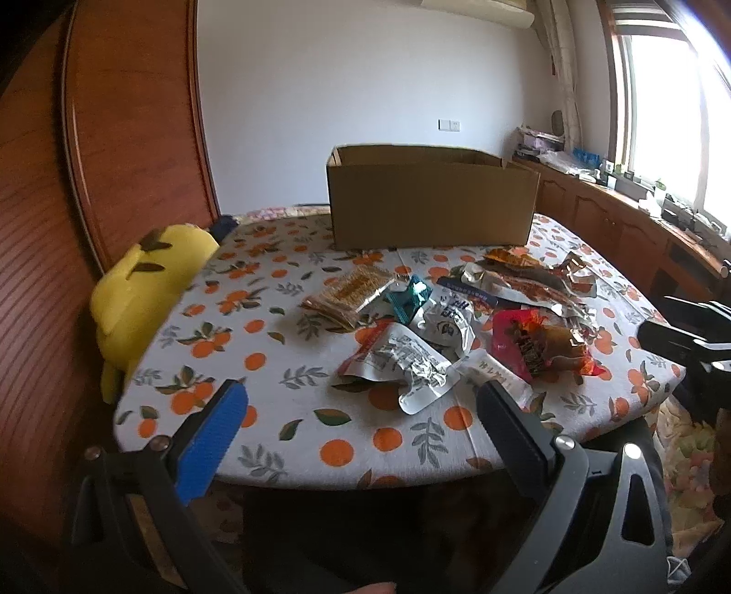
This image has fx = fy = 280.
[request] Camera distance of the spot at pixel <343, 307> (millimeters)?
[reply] 253
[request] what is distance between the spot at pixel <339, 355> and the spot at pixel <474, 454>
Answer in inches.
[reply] 5.3
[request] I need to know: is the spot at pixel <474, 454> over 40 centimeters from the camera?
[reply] No
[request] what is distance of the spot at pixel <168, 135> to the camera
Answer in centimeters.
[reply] 67.7
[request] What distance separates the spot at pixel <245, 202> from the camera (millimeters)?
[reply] 2024
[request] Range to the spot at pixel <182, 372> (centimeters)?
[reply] 21.5
